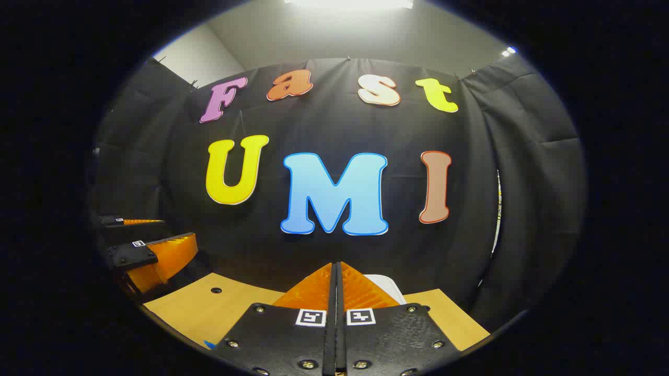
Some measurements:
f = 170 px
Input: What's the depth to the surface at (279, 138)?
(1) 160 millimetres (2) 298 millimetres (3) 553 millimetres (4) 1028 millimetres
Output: (3) 553 millimetres
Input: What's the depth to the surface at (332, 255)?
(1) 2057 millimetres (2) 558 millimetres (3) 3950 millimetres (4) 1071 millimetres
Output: (2) 558 millimetres
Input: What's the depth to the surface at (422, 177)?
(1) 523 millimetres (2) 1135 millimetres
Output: (1) 523 millimetres
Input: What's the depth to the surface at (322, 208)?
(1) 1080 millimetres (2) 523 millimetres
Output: (2) 523 millimetres
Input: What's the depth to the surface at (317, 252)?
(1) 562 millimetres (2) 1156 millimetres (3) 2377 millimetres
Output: (1) 562 millimetres
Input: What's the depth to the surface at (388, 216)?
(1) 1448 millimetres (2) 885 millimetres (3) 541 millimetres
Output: (3) 541 millimetres
